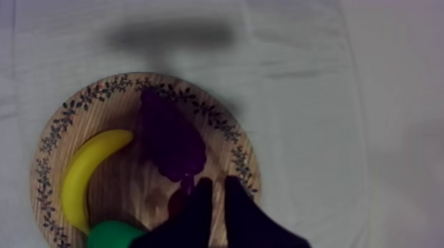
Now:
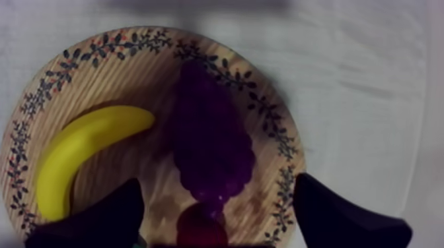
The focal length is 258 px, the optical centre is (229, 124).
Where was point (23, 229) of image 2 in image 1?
[55, 242]
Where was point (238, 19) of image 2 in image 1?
[172, 54]
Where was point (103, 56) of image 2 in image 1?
[90, 101]
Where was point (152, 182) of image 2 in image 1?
[142, 182]
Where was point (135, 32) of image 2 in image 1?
[106, 81]
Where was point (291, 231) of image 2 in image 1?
[257, 198]
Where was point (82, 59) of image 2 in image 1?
[77, 106]
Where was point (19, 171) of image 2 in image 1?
[46, 195]
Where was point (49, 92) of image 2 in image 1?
[59, 133]
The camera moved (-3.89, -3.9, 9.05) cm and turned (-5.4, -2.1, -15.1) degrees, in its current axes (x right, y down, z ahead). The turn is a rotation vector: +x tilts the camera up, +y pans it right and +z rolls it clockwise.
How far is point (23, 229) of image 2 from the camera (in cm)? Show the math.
Match in image 1: (55, 242)
Lens distortion: too large to triangulate
Estimated depth ~ 18.0 cm
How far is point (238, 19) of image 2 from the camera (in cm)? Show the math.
Match in image 1: (172, 54)
Lens distortion: too large to triangulate
Estimated depth ~ 21.2 cm
